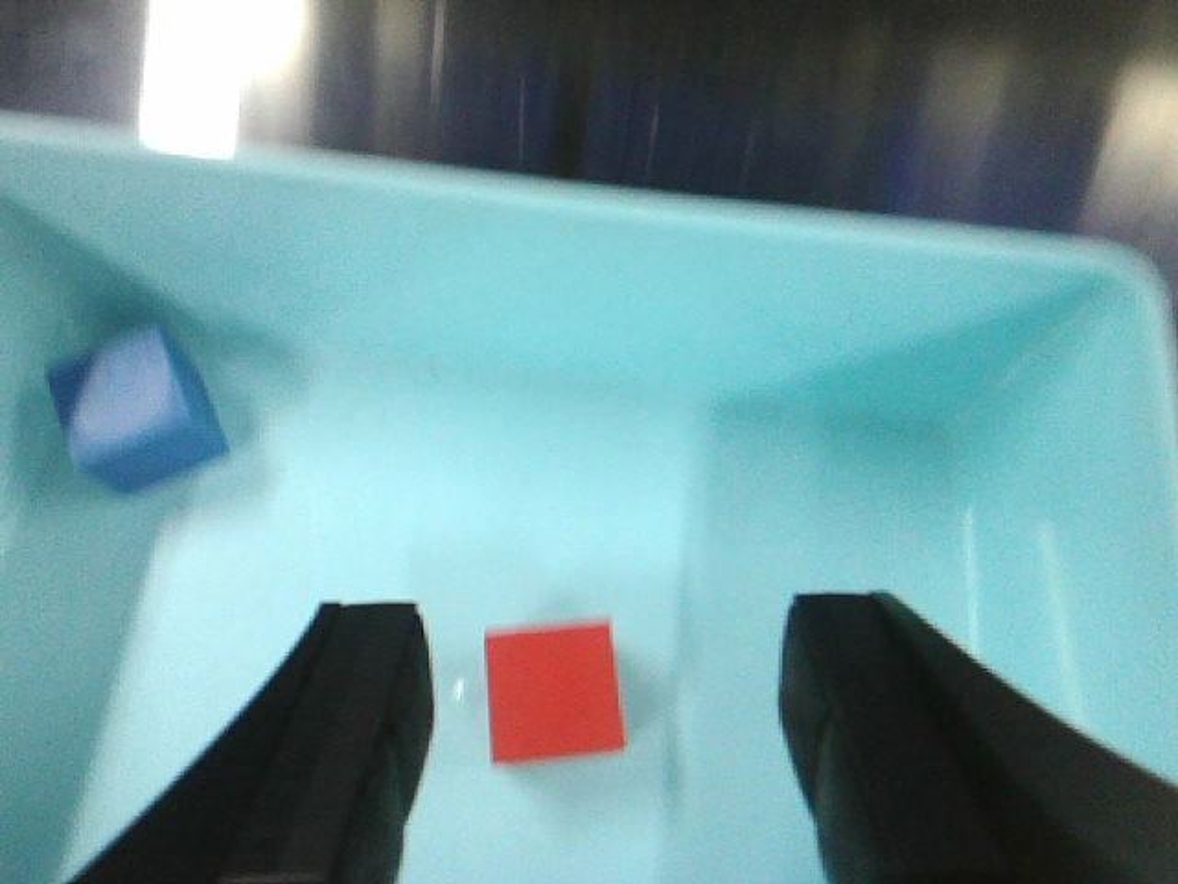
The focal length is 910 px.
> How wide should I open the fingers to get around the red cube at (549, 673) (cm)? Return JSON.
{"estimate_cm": 3.4}
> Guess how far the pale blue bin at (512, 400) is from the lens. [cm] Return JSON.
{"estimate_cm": 31.2}
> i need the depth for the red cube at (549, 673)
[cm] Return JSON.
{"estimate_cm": 24.6}
